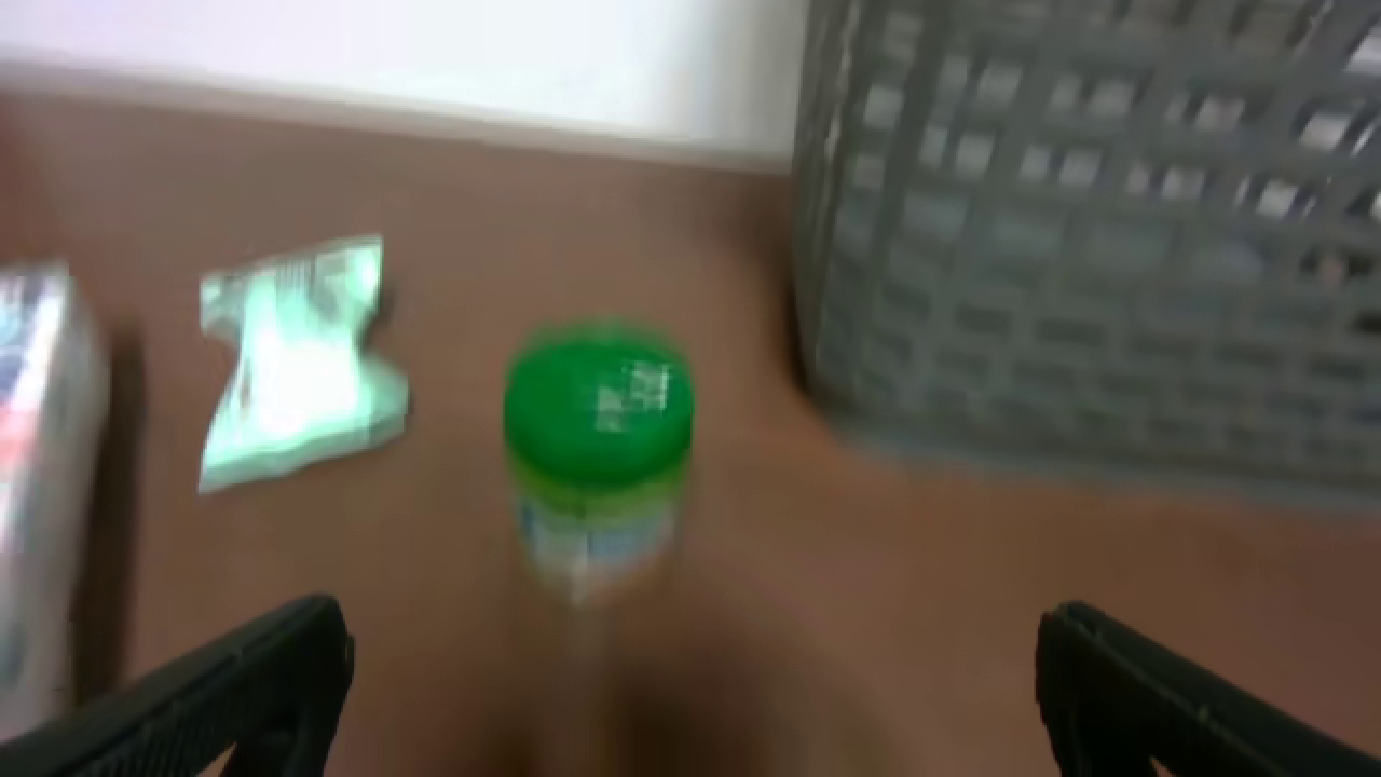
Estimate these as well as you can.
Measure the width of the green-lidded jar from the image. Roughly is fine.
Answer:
~60 mm
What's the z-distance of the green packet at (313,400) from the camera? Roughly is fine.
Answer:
~291 mm
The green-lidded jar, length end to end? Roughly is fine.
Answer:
~107 mm
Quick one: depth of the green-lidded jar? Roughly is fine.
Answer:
~236 mm
